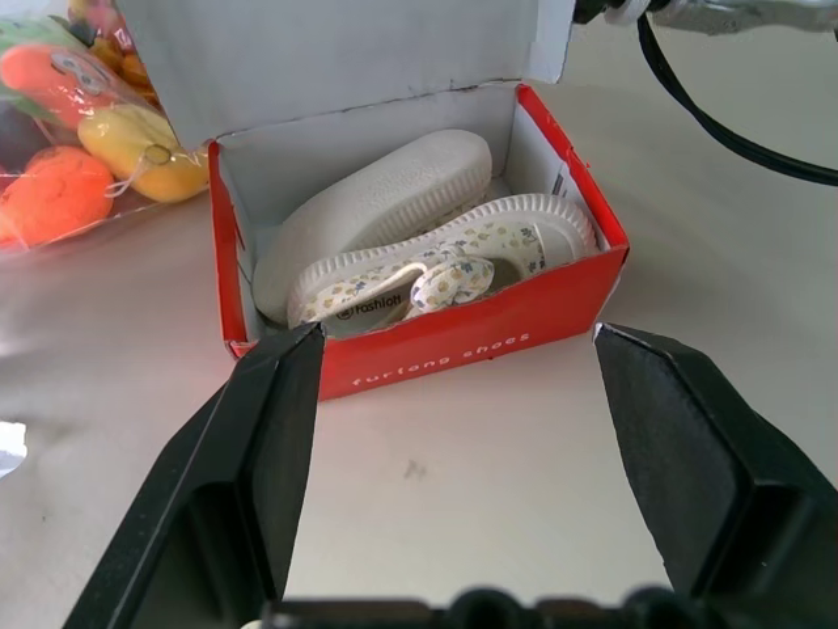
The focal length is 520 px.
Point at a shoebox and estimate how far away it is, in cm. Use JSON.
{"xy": [307, 91], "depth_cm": 27.0}
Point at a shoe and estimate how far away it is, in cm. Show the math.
Pixel: (511, 239)
Endpoints: (288, 318), (585, 215)
Span in the image = sqrt((585 - 288)^2 + (318 - 215)^2) = 314 px
Real span ≈ 15.2 cm
Distance from the camera = focal length * real span / span in the image = 520 * 15.2 / 314 = 25.2 cm
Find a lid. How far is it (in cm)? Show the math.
Pixel: (233, 66)
Endpoints: (149, 73), (559, 73)
Span in the image = 559 - 149 = 410 px
Real span ≈ 21.0 cm
Distance from the camera = focal length * real span / span in the image = 520 * 21.0 / 410 = 26.6 cm
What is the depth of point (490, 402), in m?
0.27
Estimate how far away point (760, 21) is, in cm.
23.7
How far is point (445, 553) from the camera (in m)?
0.23
